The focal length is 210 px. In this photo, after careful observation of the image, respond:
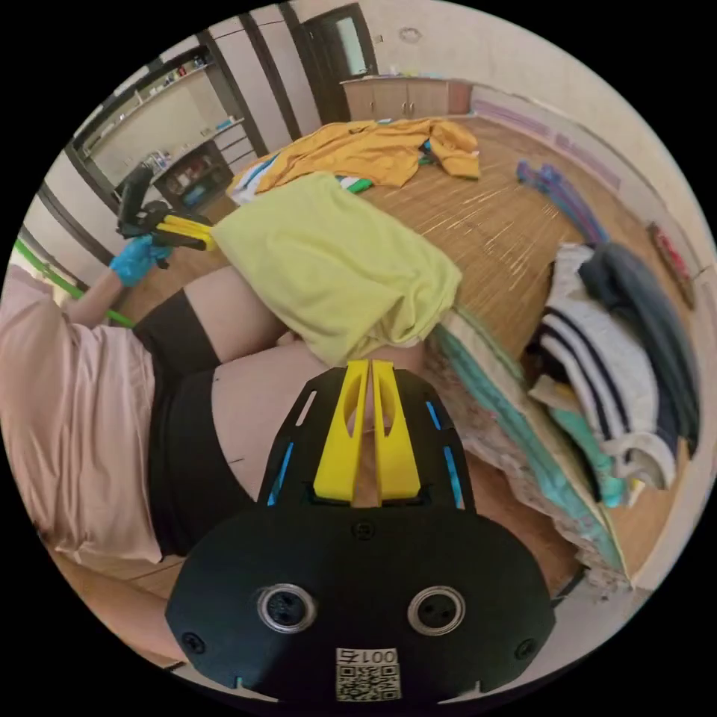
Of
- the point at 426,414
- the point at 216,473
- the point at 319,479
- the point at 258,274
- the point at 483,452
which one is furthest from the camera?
the point at 483,452

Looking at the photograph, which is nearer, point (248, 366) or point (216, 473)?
point (216, 473)

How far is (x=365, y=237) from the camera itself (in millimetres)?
250

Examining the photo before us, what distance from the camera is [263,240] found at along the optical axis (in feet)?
0.753

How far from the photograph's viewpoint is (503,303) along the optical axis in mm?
263

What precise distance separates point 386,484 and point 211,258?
1905mm

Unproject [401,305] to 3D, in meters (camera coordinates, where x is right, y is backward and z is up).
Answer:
(0.045, -0.221, 0.064)

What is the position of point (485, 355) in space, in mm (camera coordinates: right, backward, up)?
(165, -248, 12)

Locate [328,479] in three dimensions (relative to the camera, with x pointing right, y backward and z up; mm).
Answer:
(-10, -62, -37)

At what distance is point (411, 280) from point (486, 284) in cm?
14.4

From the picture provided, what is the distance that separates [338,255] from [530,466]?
16.85 inches

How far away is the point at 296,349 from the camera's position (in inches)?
10.04

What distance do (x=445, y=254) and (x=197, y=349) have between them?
41.4 cm

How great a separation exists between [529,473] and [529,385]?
0.186 metres

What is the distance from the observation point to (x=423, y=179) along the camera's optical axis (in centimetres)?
38.3

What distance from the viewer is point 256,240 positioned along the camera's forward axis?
0.759ft

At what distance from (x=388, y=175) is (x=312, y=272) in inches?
15.77

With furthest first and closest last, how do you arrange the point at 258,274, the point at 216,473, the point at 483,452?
1. the point at 483,452
2. the point at 258,274
3. the point at 216,473

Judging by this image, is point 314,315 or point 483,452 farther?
point 483,452

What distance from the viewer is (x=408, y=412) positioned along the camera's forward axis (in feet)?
0.277

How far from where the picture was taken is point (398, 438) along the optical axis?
0.075 metres

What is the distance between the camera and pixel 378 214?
0.867 ft

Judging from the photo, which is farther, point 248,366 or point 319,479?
point 248,366
